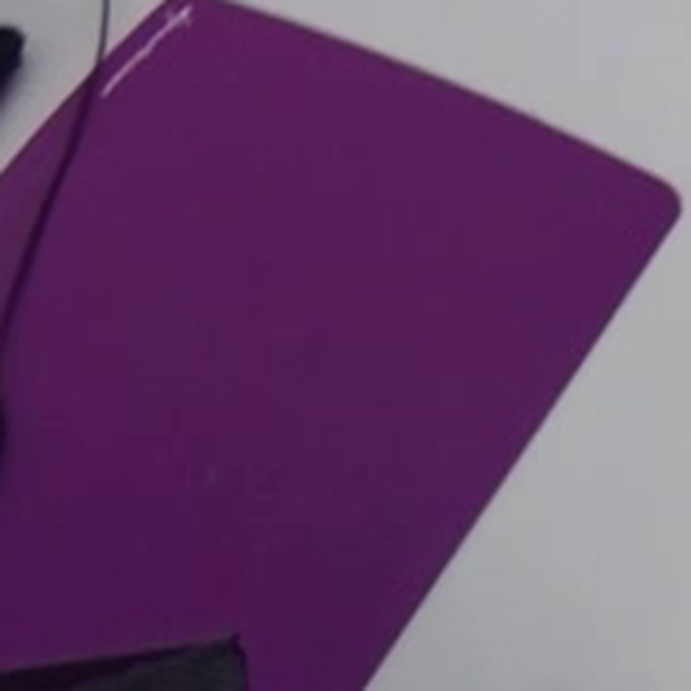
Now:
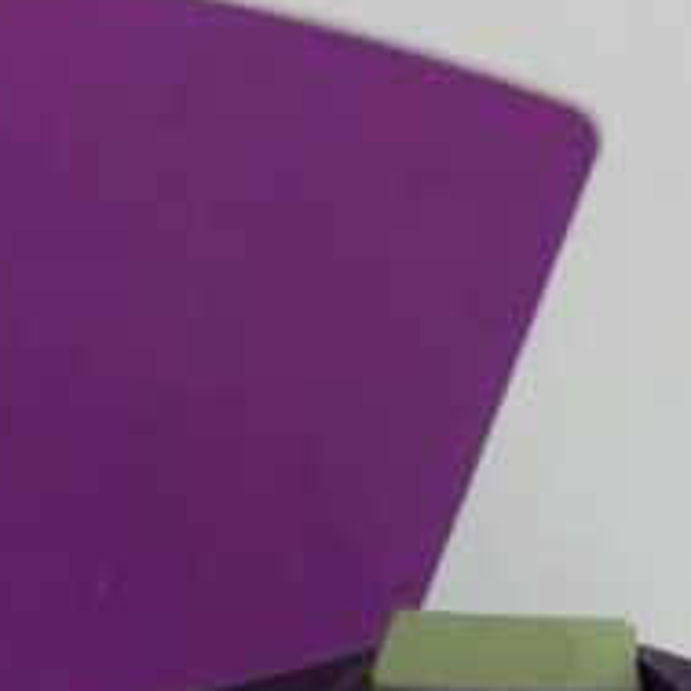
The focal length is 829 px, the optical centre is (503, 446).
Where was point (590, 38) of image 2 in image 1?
[683, 135]
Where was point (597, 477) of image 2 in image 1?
[628, 458]
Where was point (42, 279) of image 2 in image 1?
[229, 240]
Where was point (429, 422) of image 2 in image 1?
[503, 392]
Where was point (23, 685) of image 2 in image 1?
[123, 537]
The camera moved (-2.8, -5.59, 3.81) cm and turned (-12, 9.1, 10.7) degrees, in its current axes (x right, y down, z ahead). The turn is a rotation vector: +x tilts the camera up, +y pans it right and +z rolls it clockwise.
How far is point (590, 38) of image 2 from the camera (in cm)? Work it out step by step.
Match in image 1: (683, 135)
Lens distortion: too large to triangulate
Depth ~ 20.6 cm
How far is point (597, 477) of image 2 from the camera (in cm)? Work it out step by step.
Match in image 1: (628, 458)
Lens distortion: small
Without the rotation = (628, 458) rotated by (12, -9.1, -10.7) degrees = (481, 272)
Disparity in y = 272 - 477 = -205 px
Pixels from centre = 272 - 446 = -174 px
Depth = (focal length * move down - pixels from centre * move ahead) / disparity = (829 * (-5.59) - (-174) * 3.81) / (-205) = (-4634.11 - (-662.94)) / (-205) = -3971.17 / (-205) = 19.4 cm
